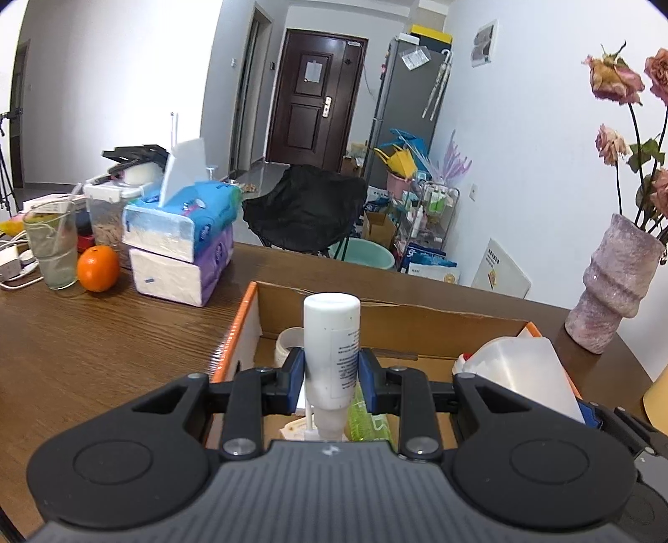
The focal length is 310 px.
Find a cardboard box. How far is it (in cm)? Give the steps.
Location: (379, 229)
Edge pixels: (363, 223), (395, 234)
Size in pixels = √((395 - 363)² + (234 - 223)²) = 34 px
Real size ≈ 24.2 cm
Depth = focal length × real size / size in pixels = 310 × 24.2 / 34 = 220.6 cm
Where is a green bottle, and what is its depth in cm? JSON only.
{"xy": [365, 427], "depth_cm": 22.4}
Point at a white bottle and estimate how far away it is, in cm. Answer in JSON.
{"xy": [330, 313], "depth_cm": 12.7}
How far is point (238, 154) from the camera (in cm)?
348.2
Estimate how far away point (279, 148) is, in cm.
436.0
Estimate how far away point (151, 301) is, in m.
0.343
